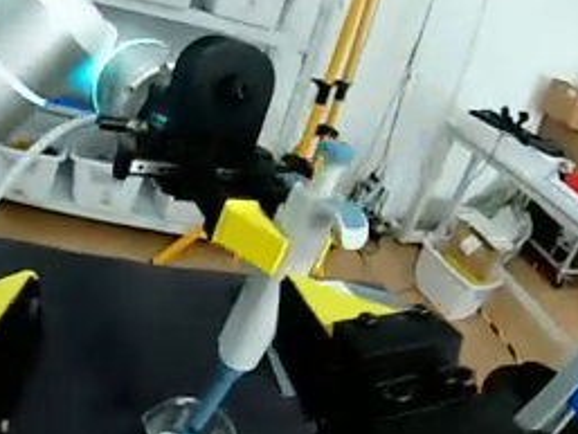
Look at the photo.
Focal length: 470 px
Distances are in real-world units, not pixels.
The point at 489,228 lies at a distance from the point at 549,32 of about 137.7 cm.
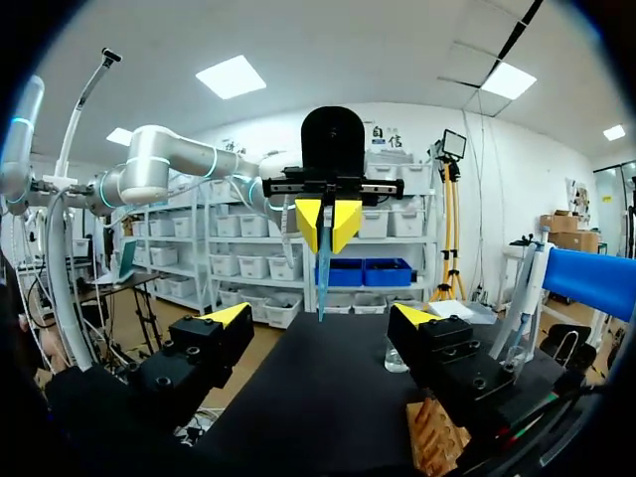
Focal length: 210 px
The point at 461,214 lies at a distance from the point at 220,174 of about 246.9 cm.
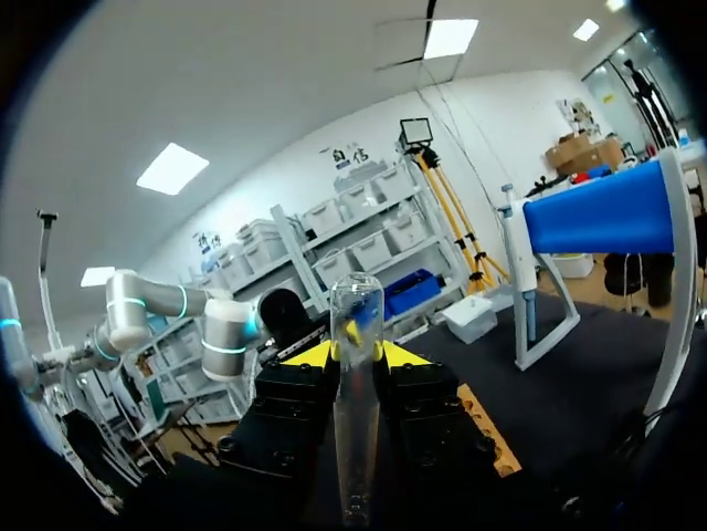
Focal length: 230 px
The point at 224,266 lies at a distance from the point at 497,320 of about 218.1 cm.
